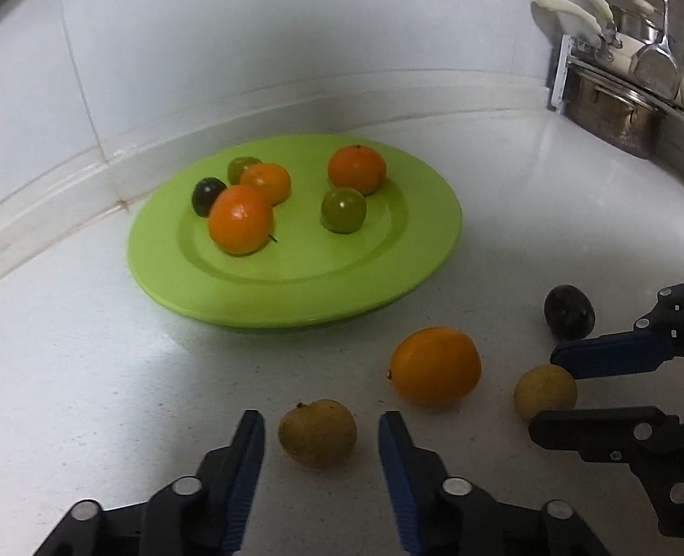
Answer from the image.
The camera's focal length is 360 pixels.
Q: what's the real distance the point at column 442, row 243 to the point at column 308, row 26
[centimeters]
A: Roughly 26.0 cm in a straight line.
Q: what's the real distance the point at column 442, row 518 to the point at column 165, row 169
[centimeters]
A: Roughly 32.3 cm in a straight line.
Q: what's the real distance the point at column 254, row 241 to the point at column 237, row 268
[centimeters]
A: Roughly 1.8 cm in a straight line.
Q: Depth reading at the point at column 308, row 26? [centimeters]
A: 28.4 cm from the camera.
Q: The point at column 165, row 169 is further than the point at column 442, row 243 by how much? [centimeters]
A: 9.1 cm more distance.
